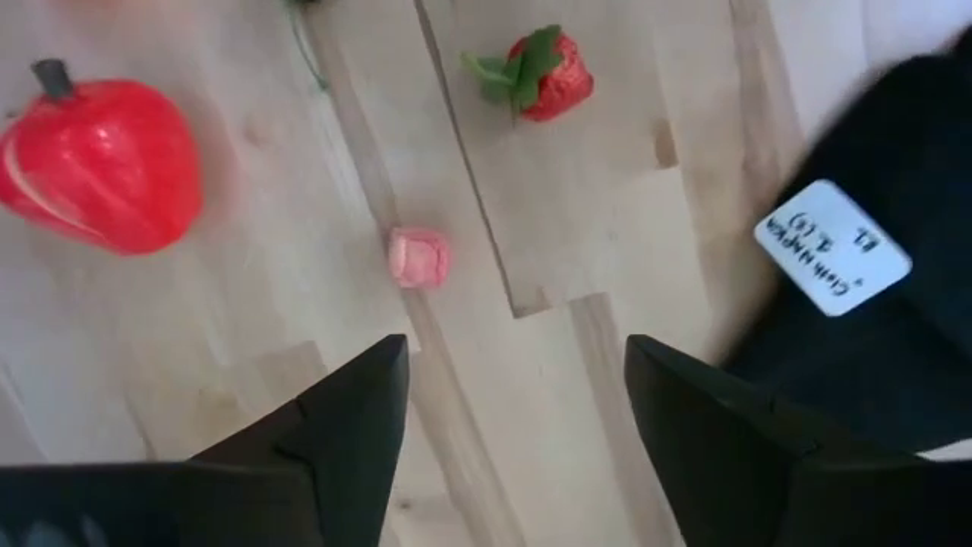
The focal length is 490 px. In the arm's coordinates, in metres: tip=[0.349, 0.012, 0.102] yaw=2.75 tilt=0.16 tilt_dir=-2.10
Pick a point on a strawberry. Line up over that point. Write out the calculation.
Strawberry: pixel (535, 73)
Where the gripper would land: (503, 264)
Gap right in the picture ≈ 0.008 m
Gap up in the picture ≈ 0.074 m
Picture right, in the arm's axes = (cos(yaw), sin(yaw)) = (cos(2.75), sin(2.75)) = (-0.924, 0.382)
Picture up, in the arm's axes = (-sin(yaw), cos(yaw)) = (-0.382, -0.924)
Move = gap right × picture right + gap up × picture up = 0.008 × (-0.924, 0.382) + 0.074 × (-0.382, -0.924) = (-0.036, -0.065) m
Target = tip + move = (0.349, 0.012) + (-0.036, -0.065) = (0.313, -0.053) m
Length of the move = √((-0.036)² + (-0.065)²) = 0.074 m
Lined up before the move (within 0.02 m)? 0.074 ≥ 0.02, so no
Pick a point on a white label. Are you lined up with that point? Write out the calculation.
White label: pixel (833, 245)
Where the gripper would land: (503, 264)
Gap right in the picture ≈ 0.135 m
Gap up in the picture ≈ 0.010 m
Picture right, in the arm's axes = (cos(yaw), sin(yaw)) = (cos(2.75), sin(2.75)) = (-0.924, 0.382)
Picture up, in the arm's axes = (-sin(yaw), cos(yaw)) = (-0.382, -0.924)
Move = gap right × picture right + gap up × picture up = 0.135 × (-0.924, 0.382) + 0.010 × (-0.382, -0.924) = (-0.129, 0.042) m
Target = tip + move = (0.349, 0.012) + (-0.129, 0.042) = (0.220, 0.054) m
Length of the move = √((-0.129)² + 0.042²) = 0.136 m
Lined up (within 0.02 m)? 0.136 ≥ 0.02, so no
